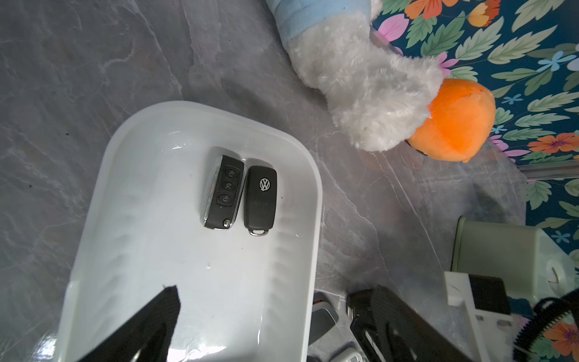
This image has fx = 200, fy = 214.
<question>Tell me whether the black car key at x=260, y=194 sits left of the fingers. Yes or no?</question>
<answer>yes</answer>
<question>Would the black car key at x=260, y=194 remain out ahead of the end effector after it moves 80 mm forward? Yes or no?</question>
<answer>yes</answer>
